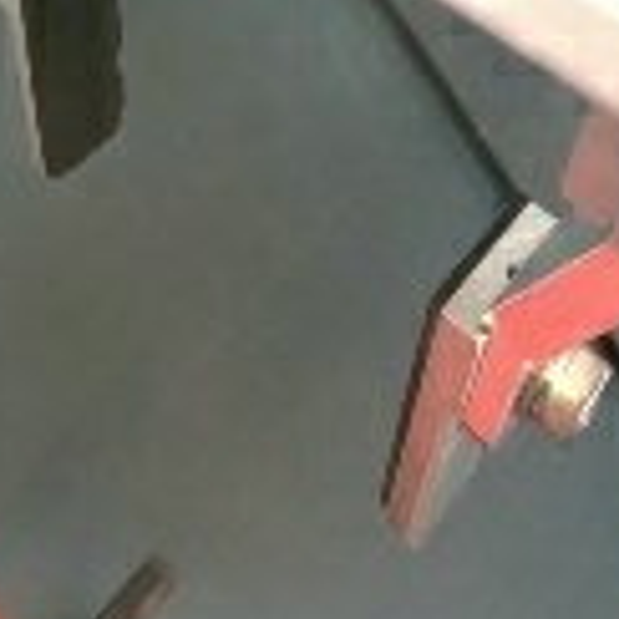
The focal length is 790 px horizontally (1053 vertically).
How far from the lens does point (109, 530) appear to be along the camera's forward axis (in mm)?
225

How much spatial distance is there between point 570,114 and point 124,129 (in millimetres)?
168

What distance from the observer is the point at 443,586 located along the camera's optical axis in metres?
0.27

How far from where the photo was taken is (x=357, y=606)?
25.2 cm

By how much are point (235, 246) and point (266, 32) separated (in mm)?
71

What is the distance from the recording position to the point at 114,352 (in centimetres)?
24.3

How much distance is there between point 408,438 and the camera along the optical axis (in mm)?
131

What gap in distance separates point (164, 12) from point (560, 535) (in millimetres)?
201

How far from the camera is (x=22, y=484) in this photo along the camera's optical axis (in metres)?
0.22

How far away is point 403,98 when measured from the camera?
329mm

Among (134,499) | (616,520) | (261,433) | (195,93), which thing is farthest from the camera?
(616,520)

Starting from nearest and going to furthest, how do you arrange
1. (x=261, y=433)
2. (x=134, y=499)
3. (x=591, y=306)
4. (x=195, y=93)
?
(x=591, y=306), (x=134, y=499), (x=261, y=433), (x=195, y=93)

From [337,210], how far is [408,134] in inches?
1.77

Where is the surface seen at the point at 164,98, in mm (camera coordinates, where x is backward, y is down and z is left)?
(-281, -55, 51)

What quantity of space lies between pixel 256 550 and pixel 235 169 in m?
0.10

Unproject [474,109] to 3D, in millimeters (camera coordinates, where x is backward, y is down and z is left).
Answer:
(-328, -57, -62)

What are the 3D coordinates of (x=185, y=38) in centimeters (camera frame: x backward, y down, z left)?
(-29.3, -7.3, 4.6)

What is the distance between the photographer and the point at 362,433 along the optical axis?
0.27 metres

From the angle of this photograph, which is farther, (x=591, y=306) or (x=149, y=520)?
(x=149, y=520)

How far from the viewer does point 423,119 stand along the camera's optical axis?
33.0 cm

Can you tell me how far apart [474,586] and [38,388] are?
0.15 m

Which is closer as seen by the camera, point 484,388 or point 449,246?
point 484,388

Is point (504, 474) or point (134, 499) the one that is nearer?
point (134, 499)
